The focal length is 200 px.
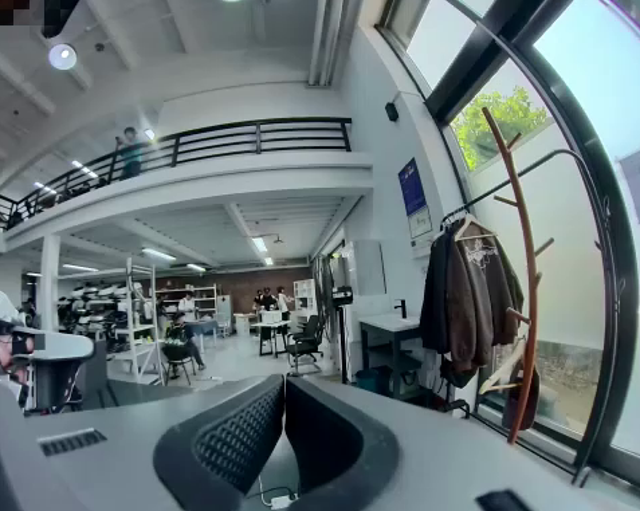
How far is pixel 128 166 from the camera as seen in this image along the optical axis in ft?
7.726

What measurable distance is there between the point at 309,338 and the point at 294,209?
7.644ft

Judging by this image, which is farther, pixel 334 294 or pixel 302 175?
pixel 302 175

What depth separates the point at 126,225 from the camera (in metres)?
2.530

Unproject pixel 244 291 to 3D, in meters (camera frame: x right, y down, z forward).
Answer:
(-1.964, 0.946, 4.999)

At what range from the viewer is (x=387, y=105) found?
5.997 feet

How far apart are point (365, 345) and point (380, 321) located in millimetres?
406

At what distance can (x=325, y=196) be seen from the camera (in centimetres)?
336.2

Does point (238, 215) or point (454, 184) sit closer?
point (454, 184)

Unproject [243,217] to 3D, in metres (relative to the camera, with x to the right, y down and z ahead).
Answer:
(-1.424, -0.731, 3.624)

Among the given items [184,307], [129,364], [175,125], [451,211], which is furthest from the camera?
[184,307]

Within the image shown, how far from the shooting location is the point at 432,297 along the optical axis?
1.130 m

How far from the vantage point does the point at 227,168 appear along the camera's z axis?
228.3 centimetres

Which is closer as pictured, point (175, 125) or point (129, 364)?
point (129, 364)

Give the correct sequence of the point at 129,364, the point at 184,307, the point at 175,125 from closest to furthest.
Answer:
the point at 129,364 < the point at 175,125 < the point at 184,307

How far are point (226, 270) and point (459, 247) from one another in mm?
5161

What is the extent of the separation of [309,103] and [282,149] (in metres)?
1.158

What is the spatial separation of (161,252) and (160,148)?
259.7cm

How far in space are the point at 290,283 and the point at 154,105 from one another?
16.722 feet

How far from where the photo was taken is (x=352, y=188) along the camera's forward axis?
2.587 metres

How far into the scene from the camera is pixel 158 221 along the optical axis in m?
3.165

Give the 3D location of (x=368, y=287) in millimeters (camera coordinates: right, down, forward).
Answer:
(586, 381, 2424)

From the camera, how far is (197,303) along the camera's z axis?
4.727m
